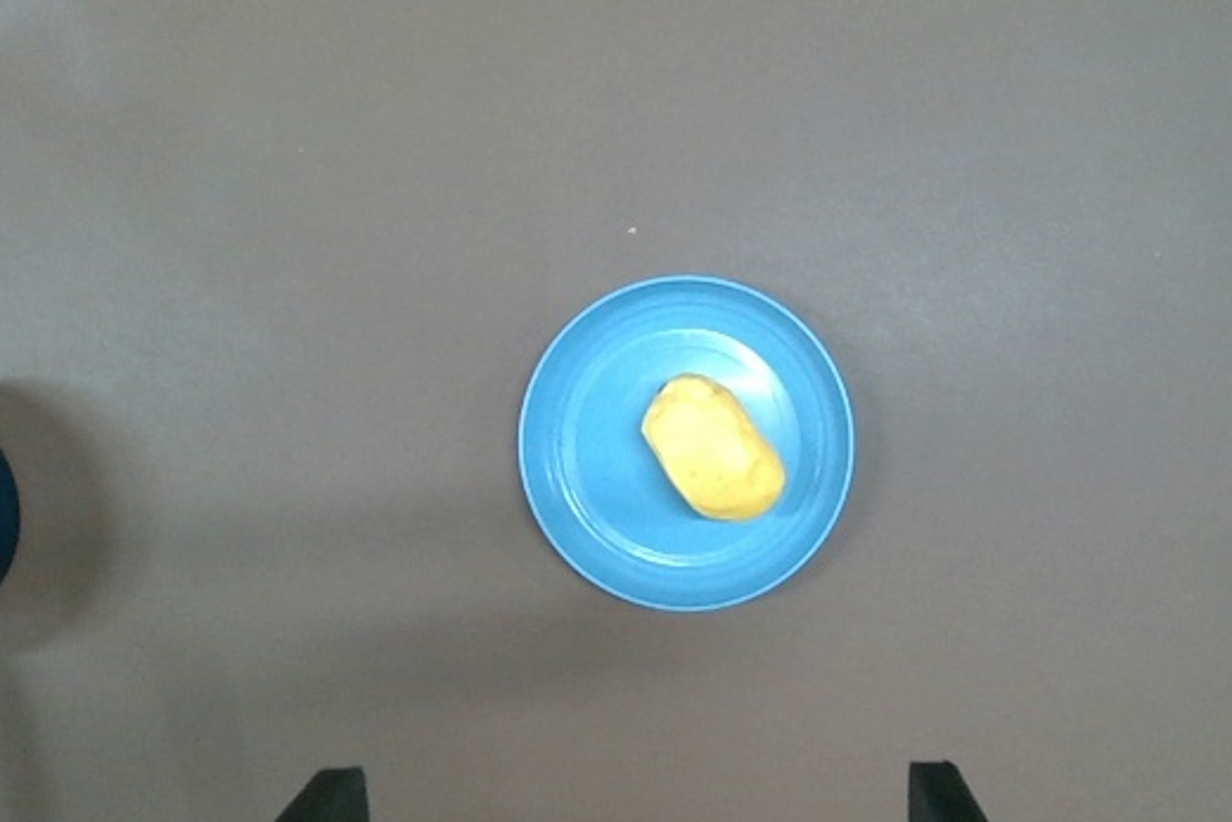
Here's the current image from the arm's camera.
est. length of the potato @ [716, 448]	8.9 centimetres.
width of the plate @ [588, 503]	19.8 centimetres.
the potato @ [716, 448] span across	5.8 centimetres.
the potato @ [716, 448] observed depth	50.3 centimetres.
the potato @ [716, 448] ↔ the plate @ [588, 503] distance	9.9 centimetres.
the plate @ [588, 503] depth	55.7 centimetres.
